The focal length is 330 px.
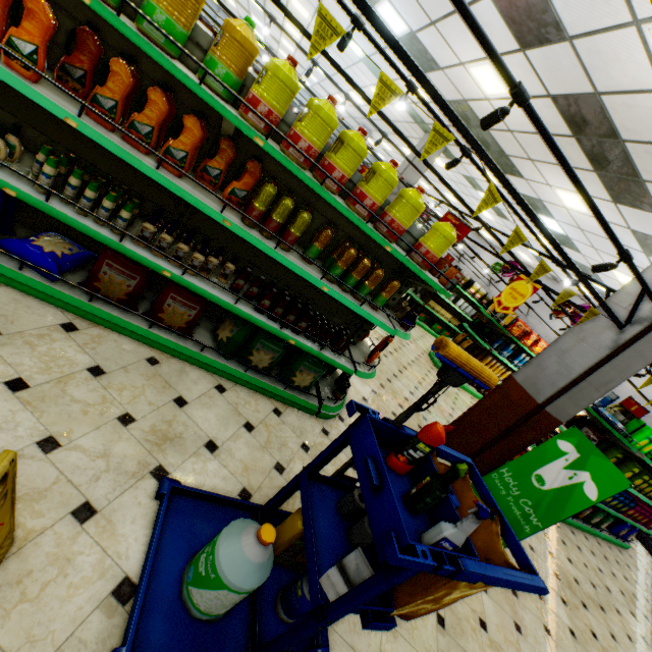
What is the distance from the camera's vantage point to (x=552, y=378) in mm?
4453

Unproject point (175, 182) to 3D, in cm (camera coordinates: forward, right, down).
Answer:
(220, -101, -97)

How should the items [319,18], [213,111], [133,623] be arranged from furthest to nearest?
[213,111] → [319,18] → [133,623]

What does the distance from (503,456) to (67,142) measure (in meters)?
6.24

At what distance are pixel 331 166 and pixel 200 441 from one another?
2289mm

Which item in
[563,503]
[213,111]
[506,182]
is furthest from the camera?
[563,503]

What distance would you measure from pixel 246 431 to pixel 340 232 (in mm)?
2027

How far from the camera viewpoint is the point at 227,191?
8.20ft

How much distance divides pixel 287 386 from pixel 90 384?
66.0 inches

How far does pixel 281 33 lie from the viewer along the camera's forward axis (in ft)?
49.1

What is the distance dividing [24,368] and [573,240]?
12.3 meters

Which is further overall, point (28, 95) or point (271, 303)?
point (271, 303)

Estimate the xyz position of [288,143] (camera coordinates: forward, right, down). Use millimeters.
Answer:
(2176, -248, -1220)

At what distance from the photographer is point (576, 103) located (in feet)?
15.9

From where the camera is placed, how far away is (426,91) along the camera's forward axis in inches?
93.7

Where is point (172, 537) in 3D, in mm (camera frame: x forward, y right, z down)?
(1793, -843, 1163)

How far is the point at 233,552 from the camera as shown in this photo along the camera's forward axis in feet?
4.98

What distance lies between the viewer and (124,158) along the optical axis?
2.05 metres

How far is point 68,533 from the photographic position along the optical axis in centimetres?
161

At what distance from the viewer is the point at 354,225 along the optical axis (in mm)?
3133

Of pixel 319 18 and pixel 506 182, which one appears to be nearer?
pixel 319 18

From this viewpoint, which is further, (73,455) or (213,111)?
(213,111)

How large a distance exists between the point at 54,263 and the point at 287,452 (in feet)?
7.84
